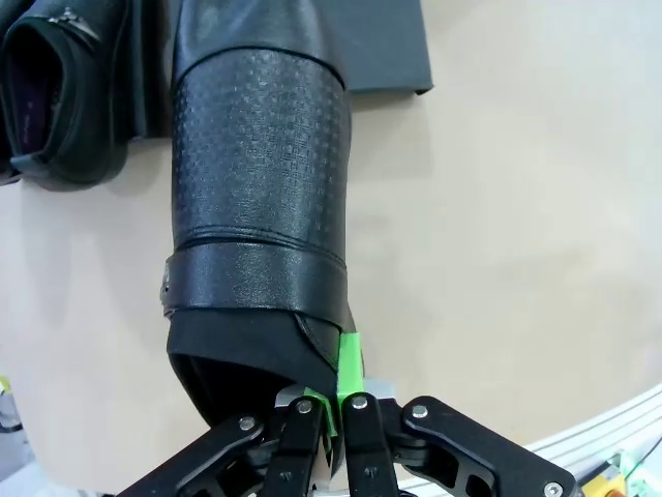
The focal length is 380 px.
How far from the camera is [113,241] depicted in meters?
0.34

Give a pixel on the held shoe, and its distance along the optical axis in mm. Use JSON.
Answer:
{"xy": [259, 207], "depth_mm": 115}

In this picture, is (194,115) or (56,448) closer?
(194,115)

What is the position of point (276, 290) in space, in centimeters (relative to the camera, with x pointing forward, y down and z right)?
(11.2, 1.1, -1.6)

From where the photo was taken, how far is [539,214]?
1.111 feet

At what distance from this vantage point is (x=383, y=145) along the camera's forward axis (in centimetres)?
33.8

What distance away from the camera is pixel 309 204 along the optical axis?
0.402ft

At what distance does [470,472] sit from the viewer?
0.264ft

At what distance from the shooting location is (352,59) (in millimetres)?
270

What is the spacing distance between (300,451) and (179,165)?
0.329 ft

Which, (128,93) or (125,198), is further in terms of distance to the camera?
(125,198)

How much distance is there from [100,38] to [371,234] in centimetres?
28.0

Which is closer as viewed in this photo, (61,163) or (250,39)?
(250,39)

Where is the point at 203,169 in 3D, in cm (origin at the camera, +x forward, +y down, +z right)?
(11.8, -2.8, -4.2)

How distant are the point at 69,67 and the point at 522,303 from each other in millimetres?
427

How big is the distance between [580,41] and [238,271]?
1.611 feet

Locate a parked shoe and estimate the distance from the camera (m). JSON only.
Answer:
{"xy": [62, 93], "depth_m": 0.180}

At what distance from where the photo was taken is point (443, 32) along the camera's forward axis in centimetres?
33.9

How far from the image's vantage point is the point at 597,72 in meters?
0.34
